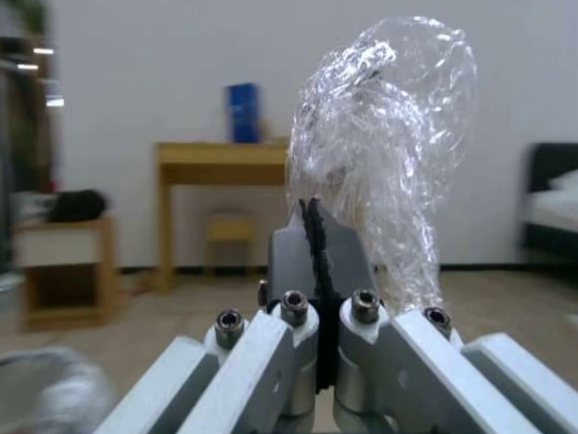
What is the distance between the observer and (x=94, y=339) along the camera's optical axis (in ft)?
5.243

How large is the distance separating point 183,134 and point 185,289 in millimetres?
912

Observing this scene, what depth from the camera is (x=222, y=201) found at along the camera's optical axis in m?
2.631

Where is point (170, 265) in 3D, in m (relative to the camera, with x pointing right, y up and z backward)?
(-0.830, -0.254, -2.227)

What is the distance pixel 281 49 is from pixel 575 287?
2551mm

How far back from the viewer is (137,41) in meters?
2.400

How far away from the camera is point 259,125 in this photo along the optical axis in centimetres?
218.0

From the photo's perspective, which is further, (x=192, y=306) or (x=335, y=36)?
(x=335, y=36)

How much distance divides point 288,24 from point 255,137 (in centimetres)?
80.0

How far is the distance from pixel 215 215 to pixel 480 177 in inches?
85.84

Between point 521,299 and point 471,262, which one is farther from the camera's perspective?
point 471,262

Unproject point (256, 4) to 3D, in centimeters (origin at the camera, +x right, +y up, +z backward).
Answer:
(-25.1, 122.0, -246.0)

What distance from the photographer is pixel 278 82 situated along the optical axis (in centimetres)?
253.5

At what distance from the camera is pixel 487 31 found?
261.7 centimetres

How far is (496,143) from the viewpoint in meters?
2.697

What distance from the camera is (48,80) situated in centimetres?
224.5

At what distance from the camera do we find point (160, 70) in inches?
96.33

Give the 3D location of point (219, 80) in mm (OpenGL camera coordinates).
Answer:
(-541, 798, -2501)

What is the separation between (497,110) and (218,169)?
2284 millimetres

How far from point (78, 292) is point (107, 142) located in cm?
99.2

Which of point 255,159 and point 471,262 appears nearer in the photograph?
point 255,159
